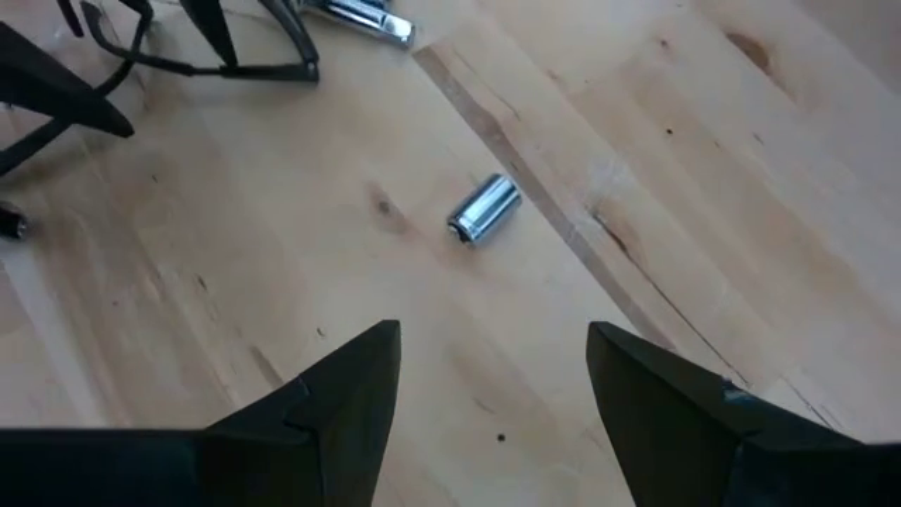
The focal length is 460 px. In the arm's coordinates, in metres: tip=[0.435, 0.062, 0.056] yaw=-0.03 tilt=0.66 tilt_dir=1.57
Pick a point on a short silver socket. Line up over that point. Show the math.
Short silver socket: pixel (482, 210)
Going straight down, the gripper lands at: (484, 355)
Offset right in the image ≈ -0.002 m
Offset up in the image ≈ 0.051 m
Image right, in the arm's axes = (cos(yaw), sin(yaw)) = (cos(-0.03), sin(-0.03)) = (1.000, -0.030)
Image up, in the arm's axes = (-sin(yaw), cos(yaw)) = (0.030, 1.000)
Move = offset right · image right + offset up · image up = -0.002 · (1.000, -0.030) + 0.051 · (0.030, 1.000) = (0.000, 0.051) m
New position = tip + move = (0.435, 0.062) + (0.000, 0.051) = (0.435, 0.113) m
Distance to move = √(0.000² + 0.051²) = 0.051 m
Lined up before the move (within 0.02 m)? 0.051 ≥ 0.02, so no
